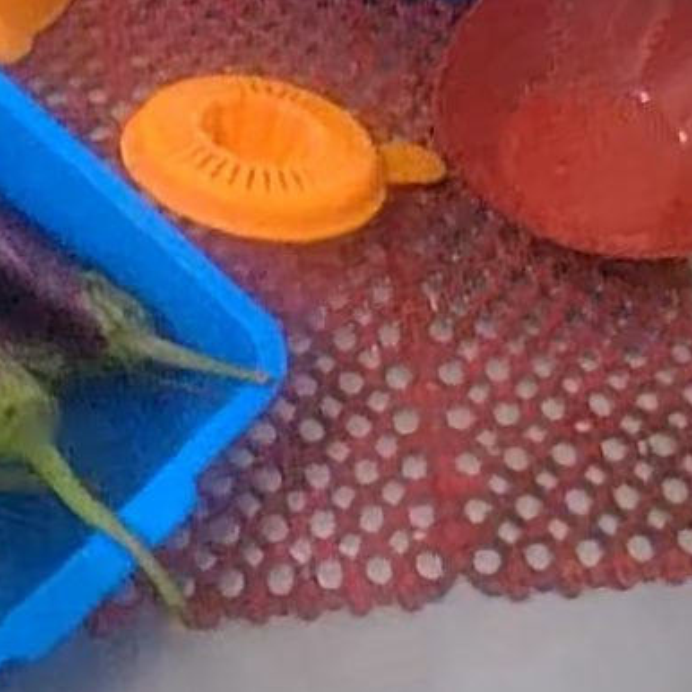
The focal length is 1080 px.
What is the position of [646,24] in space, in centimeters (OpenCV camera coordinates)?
(15.4, -16.8, 58.2)

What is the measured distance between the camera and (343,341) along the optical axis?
0.557 meters

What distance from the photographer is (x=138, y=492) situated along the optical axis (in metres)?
0.412

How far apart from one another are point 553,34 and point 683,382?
195 mm

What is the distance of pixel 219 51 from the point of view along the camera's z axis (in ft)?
2.085

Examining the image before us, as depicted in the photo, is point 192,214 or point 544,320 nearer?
point 192,214

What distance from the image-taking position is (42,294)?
48.5cm

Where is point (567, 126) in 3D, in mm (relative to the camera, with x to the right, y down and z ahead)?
(117, -119, 597)

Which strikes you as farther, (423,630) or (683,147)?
(683,147)

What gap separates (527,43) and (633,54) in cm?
5.4

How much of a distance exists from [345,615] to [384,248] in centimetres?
19.2

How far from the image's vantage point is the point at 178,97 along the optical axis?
0.542 metres

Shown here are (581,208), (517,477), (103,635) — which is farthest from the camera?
(581,208)

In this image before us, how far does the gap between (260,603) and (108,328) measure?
0.145 metres

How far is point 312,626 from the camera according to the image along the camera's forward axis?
0.499 metres

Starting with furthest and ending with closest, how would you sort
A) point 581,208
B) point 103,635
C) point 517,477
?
point 581,208, point 517,477, point 103,635

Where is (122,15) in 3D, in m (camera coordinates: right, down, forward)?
(-0.136, -0.202, 0.639)

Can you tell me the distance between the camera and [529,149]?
604 millimetres

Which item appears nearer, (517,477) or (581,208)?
(517,477)

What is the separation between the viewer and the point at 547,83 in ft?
1.961

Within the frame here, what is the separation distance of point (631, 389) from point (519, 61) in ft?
0.611

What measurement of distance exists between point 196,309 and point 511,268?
7.56 inches

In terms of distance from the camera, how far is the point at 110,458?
0.427 metres
